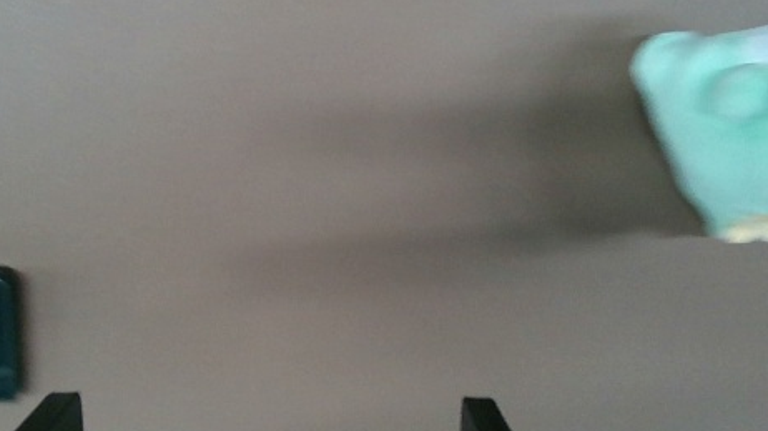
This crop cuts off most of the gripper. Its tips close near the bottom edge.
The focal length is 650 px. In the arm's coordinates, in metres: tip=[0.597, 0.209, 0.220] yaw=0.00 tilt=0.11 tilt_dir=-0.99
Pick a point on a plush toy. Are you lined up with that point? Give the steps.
Plush toy: at (745, 108)
Where the gripper would land: (275, 203)
Gap right in the image ≈ 0.215 m
Gap up in the image ≈ 0.062 m
Image right, in the arm's axes = (cos(yaw), sin(yaw)) = (cos(0.00), sin(0.00)) = (1.000, 0.000)
Image up, in the arm's axes = (-sin(yaw), cos(yaw)) = (0.000, 1.000)
Move = gap right × image right + gap up × image up = 0.215 × (1.000, 0.000) + 0.062 × (0.000, 1.000) = (0.215, 0.062) m
Target = tip + move = (0.597, 0.209) + (0.215, 0.062) = (0.812, 0.271) m
Distance to move = √(0.215² + 0.062²) = 0.224 m
Lined up (within 0.02 m)? 0.224 ≥ 0.02, so no
